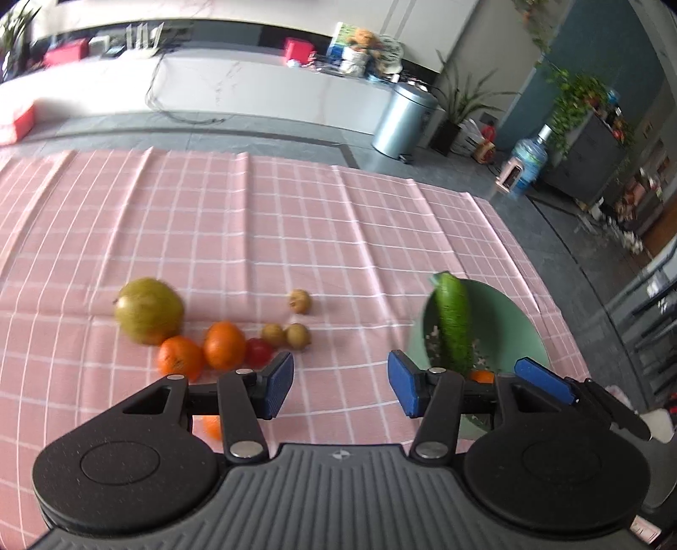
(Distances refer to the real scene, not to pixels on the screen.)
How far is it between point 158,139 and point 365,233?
120.0 cm

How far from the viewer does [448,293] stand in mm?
312

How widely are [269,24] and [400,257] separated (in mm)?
1638

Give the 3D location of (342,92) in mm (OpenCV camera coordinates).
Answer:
(10, -1017, 1468)

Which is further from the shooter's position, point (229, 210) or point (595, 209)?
point (595, 209)

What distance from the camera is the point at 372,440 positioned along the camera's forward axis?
11.21 inches

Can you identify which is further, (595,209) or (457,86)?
(595,209)

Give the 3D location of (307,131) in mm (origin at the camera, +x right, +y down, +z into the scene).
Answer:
(-171, -787, 1512)

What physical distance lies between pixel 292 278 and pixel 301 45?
5.183 ft

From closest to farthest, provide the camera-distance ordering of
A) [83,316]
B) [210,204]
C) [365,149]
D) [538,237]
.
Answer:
1. [83,316]
2. [210,204]
3. [365,149]
4. [538,237]

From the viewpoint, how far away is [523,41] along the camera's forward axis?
1467 mm

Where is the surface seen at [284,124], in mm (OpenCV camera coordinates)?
(-291, -828, 1492)

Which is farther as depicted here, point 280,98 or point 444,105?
point 444,105

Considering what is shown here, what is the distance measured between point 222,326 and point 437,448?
0.790ft

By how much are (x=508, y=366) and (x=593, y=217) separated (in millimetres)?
3845

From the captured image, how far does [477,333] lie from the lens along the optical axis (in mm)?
396

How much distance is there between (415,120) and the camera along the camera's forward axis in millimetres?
1437

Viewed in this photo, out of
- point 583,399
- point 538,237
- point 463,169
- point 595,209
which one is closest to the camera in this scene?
point 583,399

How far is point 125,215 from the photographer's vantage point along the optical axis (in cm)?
34.7

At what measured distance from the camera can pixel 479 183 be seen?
1878 mm

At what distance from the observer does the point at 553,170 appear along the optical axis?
2.165 meters

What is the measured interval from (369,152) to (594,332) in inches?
64.66

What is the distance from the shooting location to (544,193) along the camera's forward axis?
2441 mm
